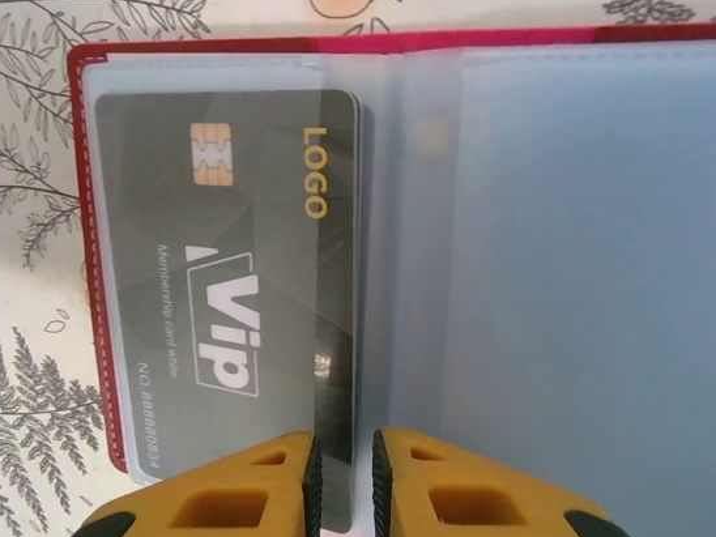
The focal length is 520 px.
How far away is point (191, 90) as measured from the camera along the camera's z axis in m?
0.09

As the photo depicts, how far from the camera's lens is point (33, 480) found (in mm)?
164

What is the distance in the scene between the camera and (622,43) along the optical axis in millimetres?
71

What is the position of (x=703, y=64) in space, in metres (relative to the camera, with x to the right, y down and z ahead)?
(0.045, -0.027, 0.068)

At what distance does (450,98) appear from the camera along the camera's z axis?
0.264 ft

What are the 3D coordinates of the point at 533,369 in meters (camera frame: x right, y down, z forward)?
(0.028, 0.016, 0.082)

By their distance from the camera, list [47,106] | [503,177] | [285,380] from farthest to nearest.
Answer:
[47,106]
[285,380]
[503,177]

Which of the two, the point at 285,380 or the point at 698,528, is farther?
the point at 285,380

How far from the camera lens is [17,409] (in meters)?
0.16

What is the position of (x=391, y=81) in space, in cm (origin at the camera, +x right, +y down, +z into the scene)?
(0.5, -3.0, 8.3)

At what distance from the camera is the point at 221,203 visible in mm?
95

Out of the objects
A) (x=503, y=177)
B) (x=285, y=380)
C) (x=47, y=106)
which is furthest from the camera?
(x=47, y=106)

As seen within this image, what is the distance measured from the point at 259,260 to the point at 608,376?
0.06 meters

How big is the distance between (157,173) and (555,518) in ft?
0.28

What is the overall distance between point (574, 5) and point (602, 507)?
7.8 centimetres

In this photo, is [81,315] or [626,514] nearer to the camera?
[626,514]

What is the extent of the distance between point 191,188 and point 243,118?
1.8 cm

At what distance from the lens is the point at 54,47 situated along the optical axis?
116 mm

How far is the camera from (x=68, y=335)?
0.14 m

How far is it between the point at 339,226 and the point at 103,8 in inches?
2.88

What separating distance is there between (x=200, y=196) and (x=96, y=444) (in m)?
0.09

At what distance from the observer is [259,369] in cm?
10.1
